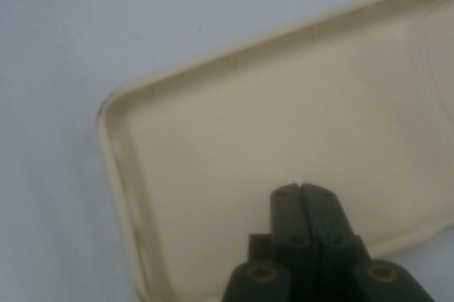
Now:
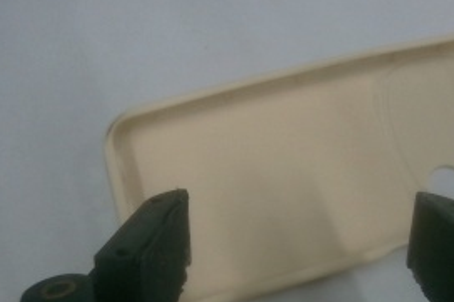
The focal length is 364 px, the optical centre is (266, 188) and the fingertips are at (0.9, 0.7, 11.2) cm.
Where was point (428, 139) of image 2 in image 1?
out of view
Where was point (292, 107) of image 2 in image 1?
[309, 69]
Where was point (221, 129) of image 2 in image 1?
[227, 101]
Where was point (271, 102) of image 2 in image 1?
[282, 66]
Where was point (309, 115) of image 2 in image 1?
[329, 77]
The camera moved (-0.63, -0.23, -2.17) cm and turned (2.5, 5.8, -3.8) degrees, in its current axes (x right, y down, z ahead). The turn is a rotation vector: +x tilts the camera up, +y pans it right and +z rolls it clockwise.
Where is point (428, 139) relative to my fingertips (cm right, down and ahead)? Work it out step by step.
In image 1: out of view, so can't triangulate
Depth by eye ~ 14.9 cm
Right of the camera = (x - centre x) * depth / focal length = (428 - 266) * 14.9 / 364 = 6.6 cm
Down from the camera = (y - centre y) * depth / focal length = (139 - 188) * 14.9 / 364 = -2.0 cm
From the fingertips = (right, down, depth) - fingertips = (6.6, -2.0, 14.9) - (0.9, 0.7, 11.2) = (5.7, -2.7, 3.7) cm
Would the fingertips close on that exact spot? no
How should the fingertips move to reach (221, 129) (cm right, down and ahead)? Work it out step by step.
In image 1: (227, 101)
Lens distortion: small
Without the rotation = (227, 101) rotated by (-2.5, -5.8, 3.8) degrees = (195, 113)
Shift in x = 195 - 221 = -26 px
Pixels from centre = 195 - 266 = -71 px
Depth = (focal length * move right - pixels from centre * move ahead) / shift = (364 * (-0.63) - (-71) * (-2.17)) / (-26) = (-229.32 - 154.07) / (-26) = -383.39 / (-26) = 14.7 cm
Right of the camera = (x - centre x) * depth / focal length = (221 - 266) * 14.7 / 364 = -1.8 cm
Down from the camera = (y - centre y) * depth / focal length = (129 - 188) * 14.7 / 364 = -2.4 cm
From the fingertips = (right, down, depth) - fingertips = (-1.8, -2.4, 14.7) - (0.9, 0.7, 11.2) = (-2.7, -3.1, 3.5) cm
Would the fingertips close on that exact spot? no
